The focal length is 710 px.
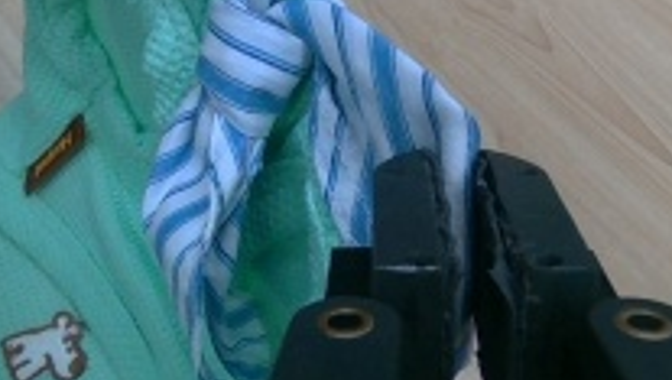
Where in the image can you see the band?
(261,53)

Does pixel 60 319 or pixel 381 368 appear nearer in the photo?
pixel 381 368

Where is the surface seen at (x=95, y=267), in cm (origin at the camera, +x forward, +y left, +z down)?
(22.5, 7.3, 2.4)

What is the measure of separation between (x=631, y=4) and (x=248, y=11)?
257 millimetres

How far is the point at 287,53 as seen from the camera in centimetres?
10.2

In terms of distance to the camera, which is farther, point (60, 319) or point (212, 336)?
point (60, 319)

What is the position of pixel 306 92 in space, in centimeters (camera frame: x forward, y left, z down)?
(10.7, 0.4, -1.5)

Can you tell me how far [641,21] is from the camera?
30.4 cm

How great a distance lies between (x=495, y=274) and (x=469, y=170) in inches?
0.65

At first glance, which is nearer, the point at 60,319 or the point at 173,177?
the point at 173,177

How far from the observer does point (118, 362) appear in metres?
0.208

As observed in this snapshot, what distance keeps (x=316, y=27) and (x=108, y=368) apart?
0.476ft

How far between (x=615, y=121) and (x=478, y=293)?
21.6cm

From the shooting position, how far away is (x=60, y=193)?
232mm

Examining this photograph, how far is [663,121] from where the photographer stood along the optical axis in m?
0.280

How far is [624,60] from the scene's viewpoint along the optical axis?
0.294 m

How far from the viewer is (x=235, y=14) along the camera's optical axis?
102 mm

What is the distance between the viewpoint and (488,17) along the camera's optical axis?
298 millimetres
